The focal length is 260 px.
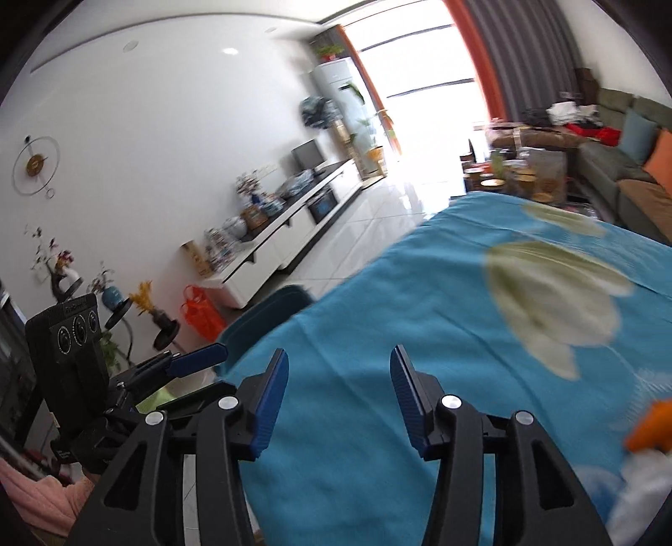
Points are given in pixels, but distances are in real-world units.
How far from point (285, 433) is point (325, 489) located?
2.21 inches

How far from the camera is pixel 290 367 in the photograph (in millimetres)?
224

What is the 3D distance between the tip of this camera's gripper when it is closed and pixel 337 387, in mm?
72

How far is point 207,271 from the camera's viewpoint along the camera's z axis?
1.631 metres

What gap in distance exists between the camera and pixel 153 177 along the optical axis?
1324 millimetres

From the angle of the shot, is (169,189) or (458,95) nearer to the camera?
(169,189)

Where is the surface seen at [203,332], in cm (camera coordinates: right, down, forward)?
(-87.1, 27.0, 149.5)

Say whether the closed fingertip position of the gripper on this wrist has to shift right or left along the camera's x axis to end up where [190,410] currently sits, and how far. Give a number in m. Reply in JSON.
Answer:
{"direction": "left", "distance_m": 0.085}

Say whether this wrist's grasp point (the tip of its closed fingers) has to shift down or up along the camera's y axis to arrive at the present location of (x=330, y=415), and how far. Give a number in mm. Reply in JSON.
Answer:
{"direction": "down", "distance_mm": 55}

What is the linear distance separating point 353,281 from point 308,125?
2.987 metres

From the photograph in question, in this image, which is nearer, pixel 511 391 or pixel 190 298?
pixel 511 391

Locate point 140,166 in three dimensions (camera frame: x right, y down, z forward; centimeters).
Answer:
(-136.0, -86.0, 122.7)

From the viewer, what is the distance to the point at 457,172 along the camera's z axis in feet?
7.623

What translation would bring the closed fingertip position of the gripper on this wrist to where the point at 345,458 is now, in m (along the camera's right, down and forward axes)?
(0.004, 0.074, 0.017)

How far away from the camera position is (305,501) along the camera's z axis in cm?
12.8

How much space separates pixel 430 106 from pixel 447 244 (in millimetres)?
3894

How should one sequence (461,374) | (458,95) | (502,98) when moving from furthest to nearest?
1. (458,95)
2. (502,98)
3. (461,374)

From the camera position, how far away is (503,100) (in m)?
1.998

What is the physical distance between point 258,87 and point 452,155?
2.491 m

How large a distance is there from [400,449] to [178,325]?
1.584 m

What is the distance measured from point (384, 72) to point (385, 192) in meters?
2.136

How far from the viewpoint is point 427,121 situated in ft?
9.957

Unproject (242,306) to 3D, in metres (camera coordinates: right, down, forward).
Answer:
(-0.636, 0.102, 1.637)

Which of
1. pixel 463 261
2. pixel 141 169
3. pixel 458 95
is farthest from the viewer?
pixel 458 95

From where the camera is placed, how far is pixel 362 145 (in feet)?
9.347

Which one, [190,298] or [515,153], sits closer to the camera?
[515,153]

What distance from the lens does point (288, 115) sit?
7.543 feet
